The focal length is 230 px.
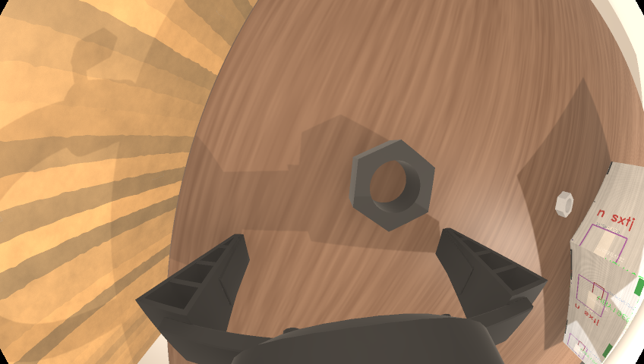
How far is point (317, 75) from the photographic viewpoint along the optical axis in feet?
0.31

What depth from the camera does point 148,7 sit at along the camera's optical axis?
0.19 m

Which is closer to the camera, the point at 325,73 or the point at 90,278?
the point at 325,73

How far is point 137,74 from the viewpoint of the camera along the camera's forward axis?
0.25 metres

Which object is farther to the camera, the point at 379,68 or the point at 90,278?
the point at 90,278

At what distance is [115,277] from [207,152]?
1.716 ft

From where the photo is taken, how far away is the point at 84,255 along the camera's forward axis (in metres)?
0.23

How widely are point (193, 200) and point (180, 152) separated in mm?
486

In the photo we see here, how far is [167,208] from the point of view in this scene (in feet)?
1.67

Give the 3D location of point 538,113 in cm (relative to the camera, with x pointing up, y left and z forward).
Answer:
(4.4, -13.9, 9.2)

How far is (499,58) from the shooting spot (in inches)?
3.47

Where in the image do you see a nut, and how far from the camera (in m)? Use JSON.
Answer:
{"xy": [561, 204], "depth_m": 0.095}

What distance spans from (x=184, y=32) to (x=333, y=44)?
402 mm

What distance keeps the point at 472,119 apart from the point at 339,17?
3.31 inches

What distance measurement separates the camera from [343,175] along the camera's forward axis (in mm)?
101

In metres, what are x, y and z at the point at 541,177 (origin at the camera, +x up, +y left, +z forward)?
(0.003, -0.145, 0.099)

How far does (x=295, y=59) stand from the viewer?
93 mm

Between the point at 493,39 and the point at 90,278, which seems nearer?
the point at 493,39
